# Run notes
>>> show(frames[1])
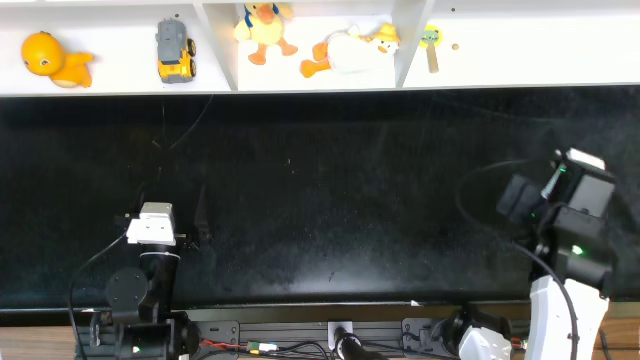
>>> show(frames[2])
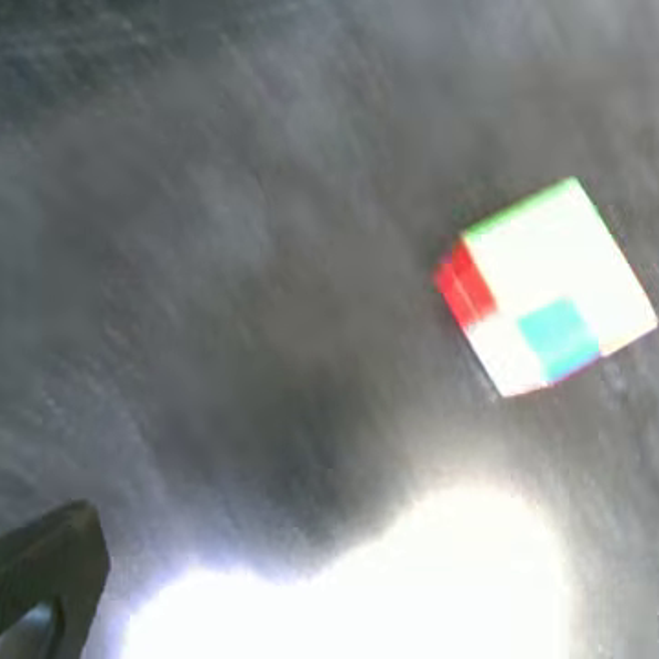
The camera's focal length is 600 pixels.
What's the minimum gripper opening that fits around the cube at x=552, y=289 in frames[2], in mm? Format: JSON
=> {"estimate_mm": 68}
